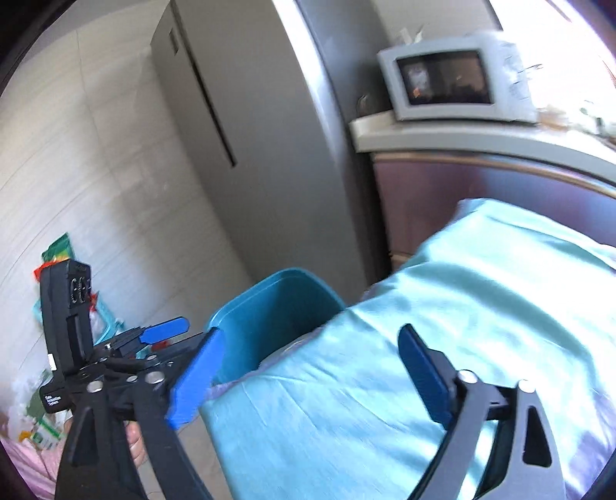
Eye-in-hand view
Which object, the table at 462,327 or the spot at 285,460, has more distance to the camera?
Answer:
table at 462,327
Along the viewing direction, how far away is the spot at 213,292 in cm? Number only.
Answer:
139.0
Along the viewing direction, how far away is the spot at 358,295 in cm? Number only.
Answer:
84.1
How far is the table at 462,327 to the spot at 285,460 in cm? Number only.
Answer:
16.9
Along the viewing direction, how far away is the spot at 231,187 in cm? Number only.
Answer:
96.9
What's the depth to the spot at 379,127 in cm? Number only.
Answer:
58.9
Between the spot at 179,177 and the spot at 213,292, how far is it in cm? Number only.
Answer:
72.8
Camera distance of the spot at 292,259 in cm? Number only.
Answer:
100.3
